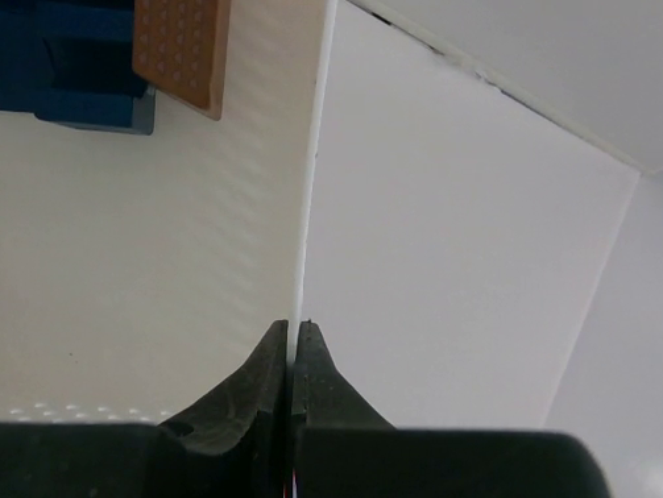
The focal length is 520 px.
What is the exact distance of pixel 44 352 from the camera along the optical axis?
0.219 m

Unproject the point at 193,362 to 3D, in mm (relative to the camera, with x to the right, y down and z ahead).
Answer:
(-59, 49, 218)

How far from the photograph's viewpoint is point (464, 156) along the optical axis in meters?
0.595

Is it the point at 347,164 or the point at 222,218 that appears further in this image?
the point at 347,164

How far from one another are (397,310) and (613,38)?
0.329 m

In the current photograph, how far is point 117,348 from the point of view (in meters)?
0.218

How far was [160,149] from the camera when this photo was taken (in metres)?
0.211

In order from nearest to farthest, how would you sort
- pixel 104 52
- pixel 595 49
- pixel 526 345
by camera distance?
1. pixel 104 52
2. pixel 595 49
3. pixel 526 345

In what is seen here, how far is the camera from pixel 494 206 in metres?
0.599

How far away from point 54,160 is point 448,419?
0.479m

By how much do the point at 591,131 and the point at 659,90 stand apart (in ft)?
0.330

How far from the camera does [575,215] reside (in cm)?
61.9

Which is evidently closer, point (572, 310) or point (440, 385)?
point (440, 385)

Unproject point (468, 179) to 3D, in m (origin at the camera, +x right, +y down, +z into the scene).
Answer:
(0.155, -0.078, 0.594)

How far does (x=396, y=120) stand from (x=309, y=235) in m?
0.163

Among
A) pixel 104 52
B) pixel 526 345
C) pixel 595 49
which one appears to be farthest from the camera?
pixel 526 345

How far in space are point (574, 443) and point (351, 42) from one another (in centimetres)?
59.1

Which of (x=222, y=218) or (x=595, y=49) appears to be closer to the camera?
(x=222, y=218)

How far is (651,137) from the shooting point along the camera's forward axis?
22.64 inches

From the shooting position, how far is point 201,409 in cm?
8.1

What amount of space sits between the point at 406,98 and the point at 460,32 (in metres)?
0.088

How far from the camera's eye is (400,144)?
577 millimetres

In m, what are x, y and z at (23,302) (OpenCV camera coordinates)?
(-0.133, 0.023, 0.217)
